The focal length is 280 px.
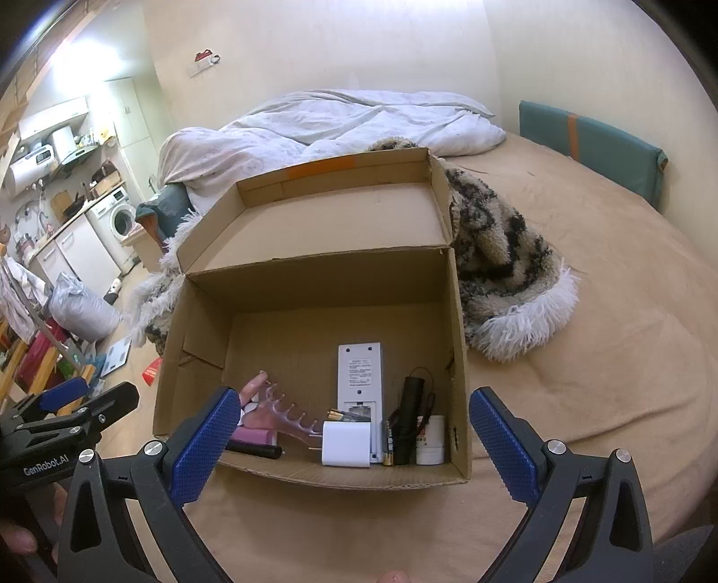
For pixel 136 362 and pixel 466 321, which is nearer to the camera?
pixel 466 321

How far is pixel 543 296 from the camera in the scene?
0.266m

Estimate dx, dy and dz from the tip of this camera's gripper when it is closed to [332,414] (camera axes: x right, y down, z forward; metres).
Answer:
(-0.023, 0.059, 0.112)

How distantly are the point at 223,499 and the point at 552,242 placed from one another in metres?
0.650

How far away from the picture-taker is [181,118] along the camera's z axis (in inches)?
47.49

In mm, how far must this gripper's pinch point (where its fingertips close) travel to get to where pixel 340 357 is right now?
151

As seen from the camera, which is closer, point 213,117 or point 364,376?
point 364,376

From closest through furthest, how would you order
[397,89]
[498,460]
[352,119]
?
1. [498,460]
2. [352,119]
3. [397,89]

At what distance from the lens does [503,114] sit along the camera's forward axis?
4.085 feet

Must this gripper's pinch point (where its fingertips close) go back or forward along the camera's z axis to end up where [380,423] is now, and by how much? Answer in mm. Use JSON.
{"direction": "forward", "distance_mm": 114}

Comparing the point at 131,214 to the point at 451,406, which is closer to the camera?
the point at 451,406

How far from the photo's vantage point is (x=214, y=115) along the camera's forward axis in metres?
1.241

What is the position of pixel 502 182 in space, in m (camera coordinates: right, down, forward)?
(0.423, -0.374, 0.660)

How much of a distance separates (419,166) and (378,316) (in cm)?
20.6

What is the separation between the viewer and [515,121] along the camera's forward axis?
1.170 metres

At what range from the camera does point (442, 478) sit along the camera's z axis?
16.0 cm

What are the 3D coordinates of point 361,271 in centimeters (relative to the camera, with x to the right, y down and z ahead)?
(0.4, -3.7, 25.5)

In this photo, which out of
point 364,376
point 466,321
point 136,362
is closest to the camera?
point 364,376

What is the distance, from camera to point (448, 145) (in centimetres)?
86.3

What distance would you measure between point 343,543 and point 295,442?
0.395ft

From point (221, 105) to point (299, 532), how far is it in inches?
77.42

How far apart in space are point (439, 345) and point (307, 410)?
0.514 ft

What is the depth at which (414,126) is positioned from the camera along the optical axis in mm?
913

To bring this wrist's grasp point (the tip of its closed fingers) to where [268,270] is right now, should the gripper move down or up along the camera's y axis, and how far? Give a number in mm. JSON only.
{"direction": "up", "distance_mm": 76}

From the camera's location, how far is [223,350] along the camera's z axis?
0.328 m

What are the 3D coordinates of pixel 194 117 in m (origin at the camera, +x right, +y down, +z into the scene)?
(-1.057, -1.258, 1.222)

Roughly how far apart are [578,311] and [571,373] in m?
0.110
